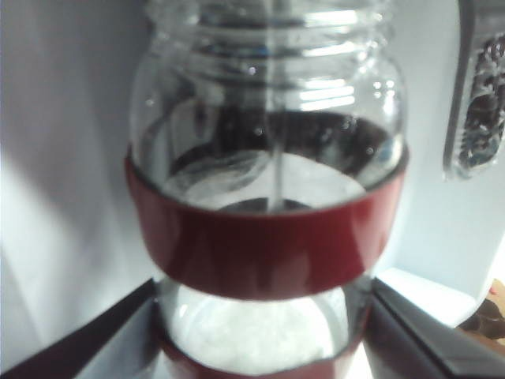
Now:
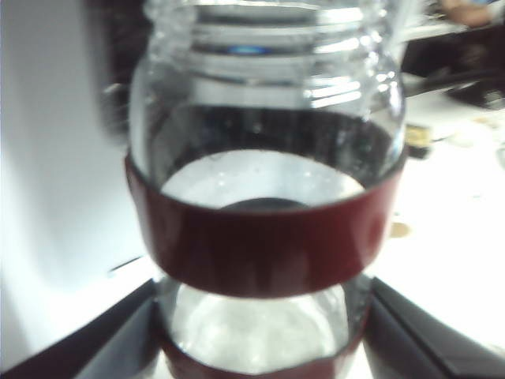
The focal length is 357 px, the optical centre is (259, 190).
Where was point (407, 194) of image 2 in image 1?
out of view
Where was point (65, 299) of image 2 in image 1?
out of view
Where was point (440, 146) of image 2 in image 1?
out of view
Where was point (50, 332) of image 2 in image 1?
out of view
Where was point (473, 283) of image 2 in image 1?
out of view
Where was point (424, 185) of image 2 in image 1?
out of view
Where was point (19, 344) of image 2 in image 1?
out of view
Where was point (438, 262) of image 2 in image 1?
out of view
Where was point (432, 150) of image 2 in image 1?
out of view
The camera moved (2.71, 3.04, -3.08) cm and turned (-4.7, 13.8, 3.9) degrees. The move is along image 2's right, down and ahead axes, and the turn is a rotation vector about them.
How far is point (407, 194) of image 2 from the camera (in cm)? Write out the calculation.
Same point in image 1: out of view, so can't triangulate
Estimated depth ≈ 39.4 cm
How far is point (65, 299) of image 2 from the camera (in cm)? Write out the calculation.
Same point in image 1: out of view, so can't triangulate
Estimated depth ≈ 20.8 cm
